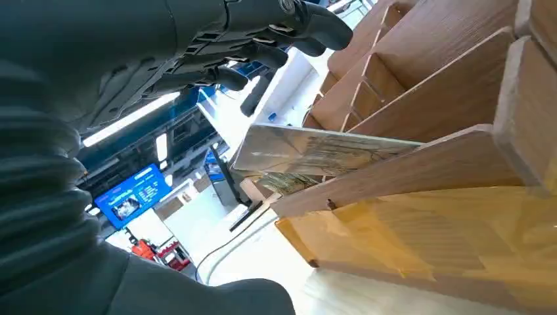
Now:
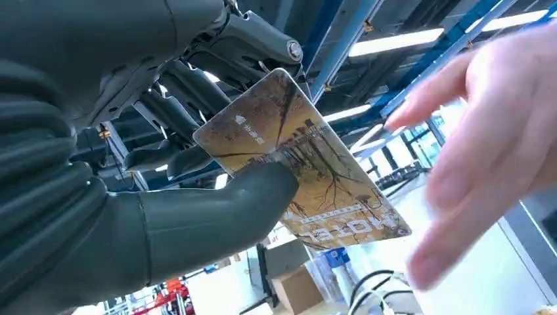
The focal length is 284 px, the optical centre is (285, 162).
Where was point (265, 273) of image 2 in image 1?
[233, 184]
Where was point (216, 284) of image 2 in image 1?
[191, 214]
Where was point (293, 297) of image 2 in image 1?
[261, 187]
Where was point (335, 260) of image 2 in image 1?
hidden
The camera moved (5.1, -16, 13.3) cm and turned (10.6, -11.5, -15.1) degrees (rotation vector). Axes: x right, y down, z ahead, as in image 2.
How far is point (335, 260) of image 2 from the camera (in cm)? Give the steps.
Match in image 1: hidden, so can't triangulate
Depth by eye ≈ 78.3 cm
